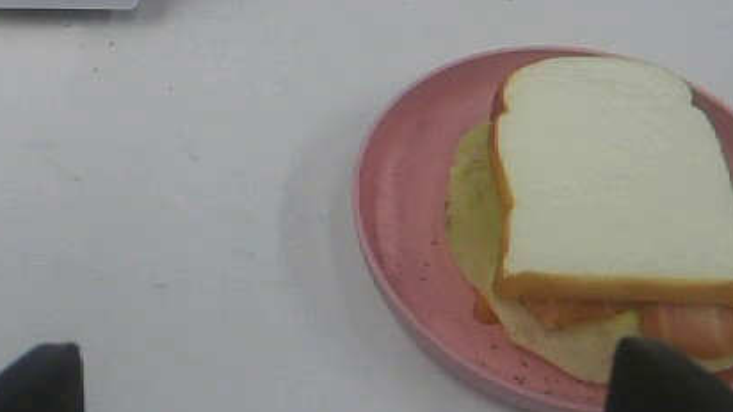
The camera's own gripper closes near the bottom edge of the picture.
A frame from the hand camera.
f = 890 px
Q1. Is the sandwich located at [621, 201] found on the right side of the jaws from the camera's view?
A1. Yes.

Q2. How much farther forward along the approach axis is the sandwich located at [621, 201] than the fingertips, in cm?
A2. 25.0 centimeters.

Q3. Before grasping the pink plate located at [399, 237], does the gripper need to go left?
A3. No.

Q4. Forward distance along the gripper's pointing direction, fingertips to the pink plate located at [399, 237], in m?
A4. 0.283 meters.

